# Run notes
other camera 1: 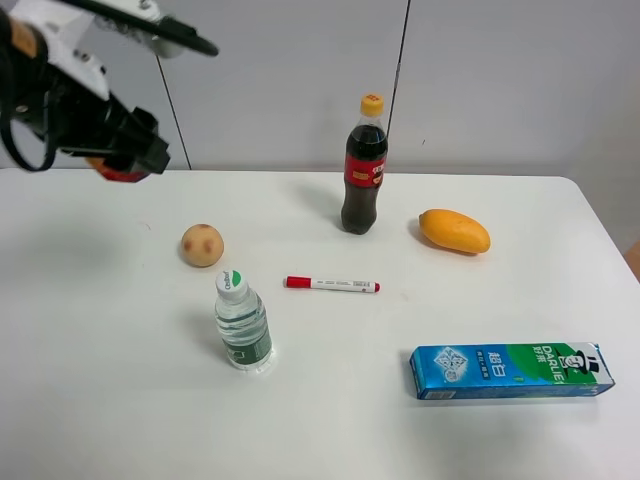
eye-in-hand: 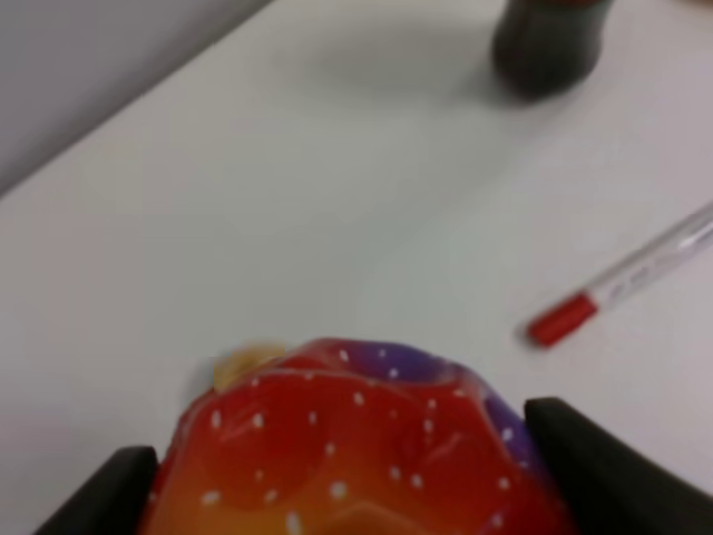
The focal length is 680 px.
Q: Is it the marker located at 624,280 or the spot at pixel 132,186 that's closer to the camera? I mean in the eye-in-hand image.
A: the marker located at 624,280
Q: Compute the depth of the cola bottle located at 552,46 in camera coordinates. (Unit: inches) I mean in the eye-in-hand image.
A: about 14.7 inches
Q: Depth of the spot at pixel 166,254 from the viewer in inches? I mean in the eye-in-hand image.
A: about 16.3 inches
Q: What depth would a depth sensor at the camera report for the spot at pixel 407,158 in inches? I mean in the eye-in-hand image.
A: about 16.1 inches
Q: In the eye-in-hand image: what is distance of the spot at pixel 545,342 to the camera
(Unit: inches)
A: about 14.2 inches
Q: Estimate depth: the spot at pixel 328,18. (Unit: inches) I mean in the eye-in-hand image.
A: about 17.3 inches
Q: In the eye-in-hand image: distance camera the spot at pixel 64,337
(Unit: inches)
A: about 16.2 inches
